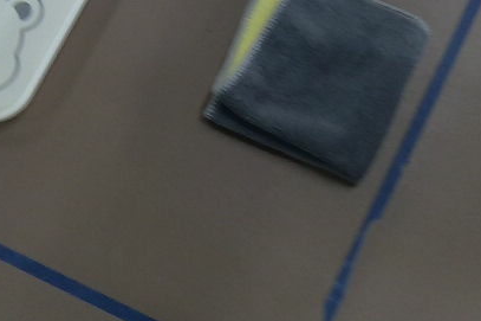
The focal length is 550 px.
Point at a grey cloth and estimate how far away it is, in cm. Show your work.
Pixel: (313, 95)
Opposite edges: (257, 44), (396, 106)
Size in pixels = √((396 − 257)² + (106 − 44)²) = 152 px
Physical size ≈ 10.7 cm
Distance = focal length × physical size / size in pixels = 550 × 10.7 / 152 = 38.7 cm
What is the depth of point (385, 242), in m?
0.38
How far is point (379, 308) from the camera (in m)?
0.37
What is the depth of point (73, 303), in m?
0.37
